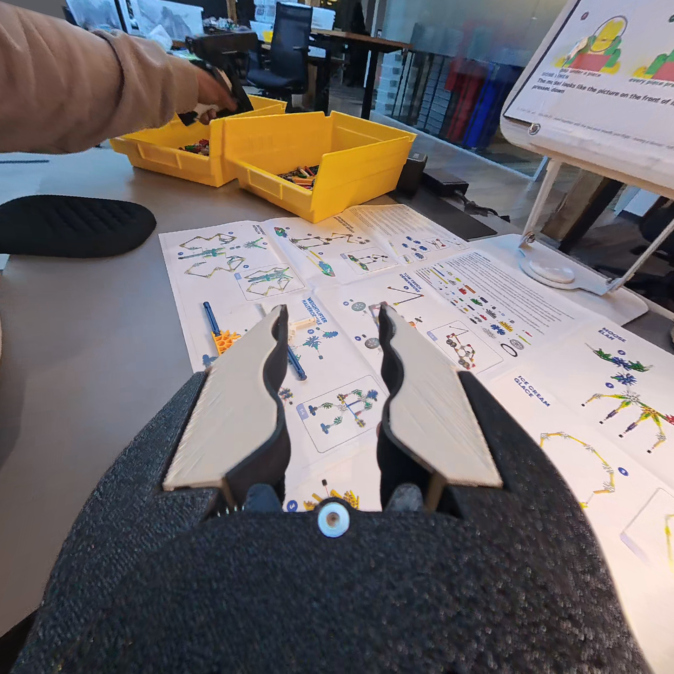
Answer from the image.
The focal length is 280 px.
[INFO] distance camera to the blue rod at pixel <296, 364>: 10 inches.
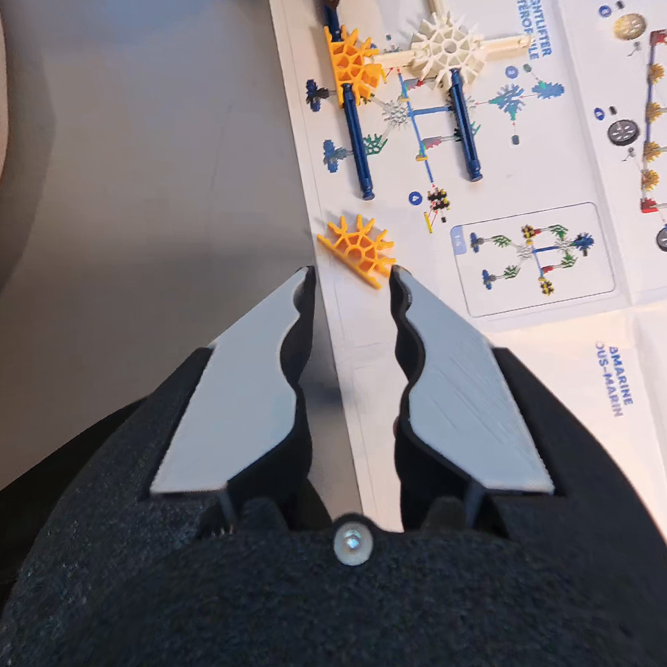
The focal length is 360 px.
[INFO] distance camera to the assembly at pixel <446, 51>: 7 inches.
